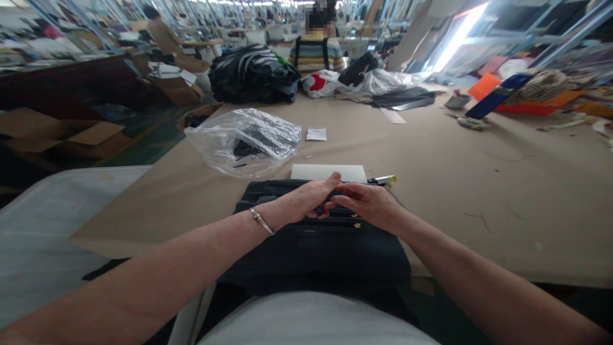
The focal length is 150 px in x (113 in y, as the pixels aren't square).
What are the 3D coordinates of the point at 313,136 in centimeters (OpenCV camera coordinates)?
(2.2, -19.1, 56.7)

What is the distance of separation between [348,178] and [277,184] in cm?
18.4

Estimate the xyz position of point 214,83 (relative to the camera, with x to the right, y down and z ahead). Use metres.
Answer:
(-0.438, -0.569, 0.704)

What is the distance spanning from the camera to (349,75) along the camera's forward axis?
2.461 feet

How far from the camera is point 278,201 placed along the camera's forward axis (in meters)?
0.21

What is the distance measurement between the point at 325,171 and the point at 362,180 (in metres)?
0.10

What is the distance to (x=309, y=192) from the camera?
21.6 centimetres

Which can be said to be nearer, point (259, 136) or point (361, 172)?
point (259, 136)

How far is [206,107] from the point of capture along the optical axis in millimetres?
1110

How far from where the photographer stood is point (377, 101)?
760 mm

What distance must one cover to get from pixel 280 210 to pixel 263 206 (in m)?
0.03

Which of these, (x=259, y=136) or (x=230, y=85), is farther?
(x=230, y=85)

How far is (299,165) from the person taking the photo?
429 mm

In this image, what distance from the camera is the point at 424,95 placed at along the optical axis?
0.77 metres

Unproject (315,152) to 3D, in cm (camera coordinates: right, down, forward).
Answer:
(2.6, -10.0, 50.5)

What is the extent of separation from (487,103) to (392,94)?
14.98 inches

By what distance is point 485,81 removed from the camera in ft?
2.50

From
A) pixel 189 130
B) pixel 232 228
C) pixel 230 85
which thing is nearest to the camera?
pixel 232 228

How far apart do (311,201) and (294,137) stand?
1.156 feet

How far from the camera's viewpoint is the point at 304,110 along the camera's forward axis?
0.72m

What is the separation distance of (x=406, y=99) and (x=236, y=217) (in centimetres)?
99.8

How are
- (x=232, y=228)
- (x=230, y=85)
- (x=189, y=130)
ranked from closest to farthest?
(x=232, y=228) → (x=189, y=130) → (x=230, y=85)
